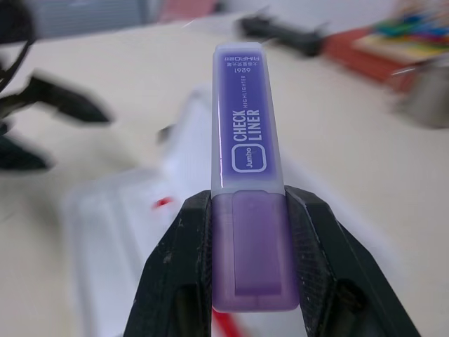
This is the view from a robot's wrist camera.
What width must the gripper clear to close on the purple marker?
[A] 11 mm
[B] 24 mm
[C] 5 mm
B
